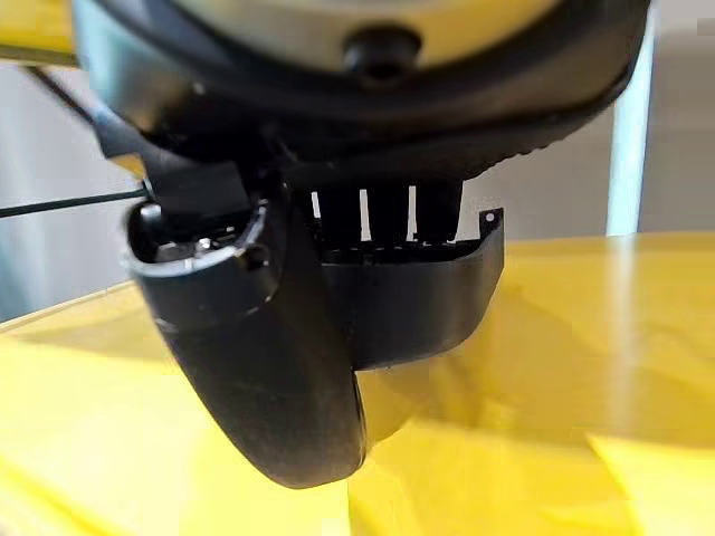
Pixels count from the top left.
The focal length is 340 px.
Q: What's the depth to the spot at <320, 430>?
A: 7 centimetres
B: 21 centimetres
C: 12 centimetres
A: A: 7 centimetres
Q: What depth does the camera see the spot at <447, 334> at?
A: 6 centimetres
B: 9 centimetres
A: B: 9 centimetres
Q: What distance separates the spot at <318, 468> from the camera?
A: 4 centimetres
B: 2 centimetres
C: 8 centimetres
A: C: 8 centimetres
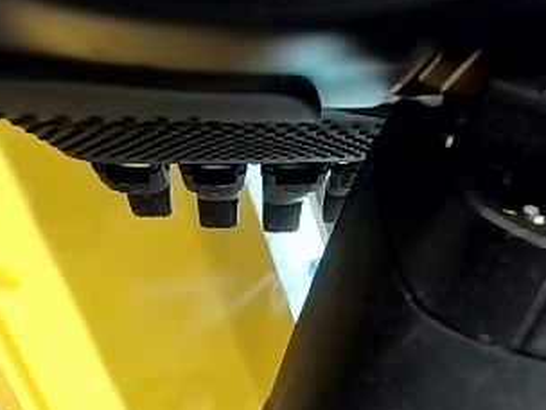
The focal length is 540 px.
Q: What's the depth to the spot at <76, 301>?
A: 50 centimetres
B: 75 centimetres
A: A: 50 centimetres
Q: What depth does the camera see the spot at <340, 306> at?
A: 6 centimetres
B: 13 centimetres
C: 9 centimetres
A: A: 6 centimetres
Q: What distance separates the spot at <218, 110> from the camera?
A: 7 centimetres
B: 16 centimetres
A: A: 7 centimetres
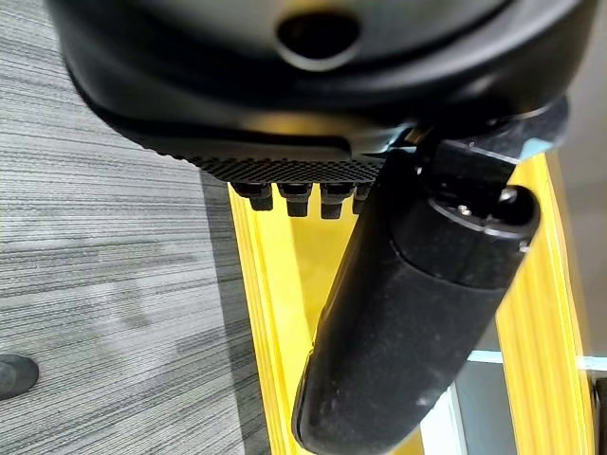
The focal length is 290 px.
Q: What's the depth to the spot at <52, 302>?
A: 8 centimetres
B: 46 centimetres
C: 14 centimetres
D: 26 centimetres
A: B: 46 centimetres
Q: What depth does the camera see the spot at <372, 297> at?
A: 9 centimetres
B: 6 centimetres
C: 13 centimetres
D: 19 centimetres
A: B: 6 centimetres
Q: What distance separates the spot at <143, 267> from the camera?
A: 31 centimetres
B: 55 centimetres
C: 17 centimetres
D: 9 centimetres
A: B: 55 centimetres
